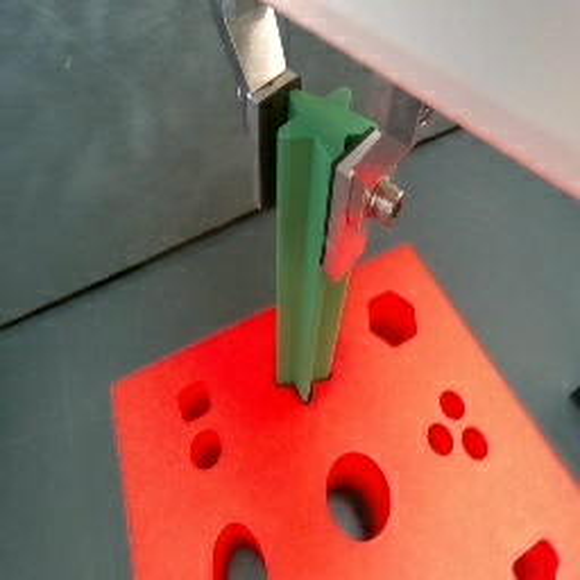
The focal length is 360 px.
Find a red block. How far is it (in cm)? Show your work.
Pixel: (250, 454)
Edge pixels: (114, 412), (524, 412)
Size in the image = 524 - 114 = 410 px
Actual size ≈ 25.2 cm
Depth = focal length × actual size / size in the image = 360 × 25.2 / 410 = 22.1 cm
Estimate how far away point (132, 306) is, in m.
0.316
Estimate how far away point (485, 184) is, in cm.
39.3
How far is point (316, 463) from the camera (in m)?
0.203
